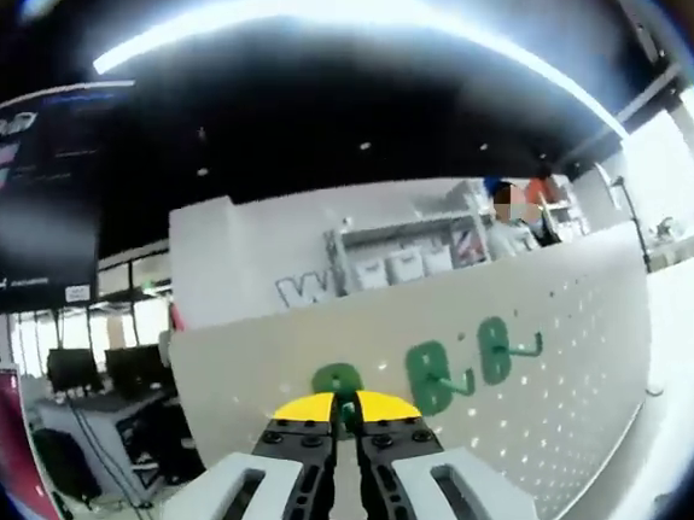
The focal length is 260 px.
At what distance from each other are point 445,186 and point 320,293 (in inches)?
83.47

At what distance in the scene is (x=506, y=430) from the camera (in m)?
0.126

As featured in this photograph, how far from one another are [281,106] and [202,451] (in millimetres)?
2202

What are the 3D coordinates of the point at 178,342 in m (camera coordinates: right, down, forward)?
(-0.091, 0.043, 0.111)

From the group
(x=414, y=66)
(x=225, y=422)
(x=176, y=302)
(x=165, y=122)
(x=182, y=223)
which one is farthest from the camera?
(x=182, y=223)

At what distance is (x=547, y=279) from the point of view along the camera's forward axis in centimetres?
16.0

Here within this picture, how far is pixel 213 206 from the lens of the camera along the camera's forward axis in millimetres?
2505

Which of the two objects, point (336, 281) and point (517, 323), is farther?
point (336, 281)

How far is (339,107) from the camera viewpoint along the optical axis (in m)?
1.932

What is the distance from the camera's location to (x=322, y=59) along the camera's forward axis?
4.765 feet

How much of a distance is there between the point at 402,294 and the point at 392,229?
2.277 meters

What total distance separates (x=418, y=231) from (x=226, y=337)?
102.47 inches

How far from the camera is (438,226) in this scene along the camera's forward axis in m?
2.603

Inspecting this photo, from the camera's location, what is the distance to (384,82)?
1.751 m

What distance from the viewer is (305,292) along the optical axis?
2514 millimetres

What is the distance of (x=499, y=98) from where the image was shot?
1.985m

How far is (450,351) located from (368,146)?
261.4cm

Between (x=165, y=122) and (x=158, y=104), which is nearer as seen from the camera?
(x=158, y=104)

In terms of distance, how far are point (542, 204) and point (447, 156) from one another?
162.9cm

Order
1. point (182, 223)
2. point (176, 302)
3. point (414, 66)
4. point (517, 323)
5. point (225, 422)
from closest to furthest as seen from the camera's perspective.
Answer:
point (225, 422), point (517, 323), point (414, 66), point (176, 302), point (182, 223)

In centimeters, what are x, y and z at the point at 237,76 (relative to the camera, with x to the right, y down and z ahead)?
(-77.4, -133.7, 137.6)

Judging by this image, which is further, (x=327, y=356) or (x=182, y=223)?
(x=182, y=223)

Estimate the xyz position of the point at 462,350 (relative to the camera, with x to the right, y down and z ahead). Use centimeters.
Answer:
(6.9, 5.3, 13.4)
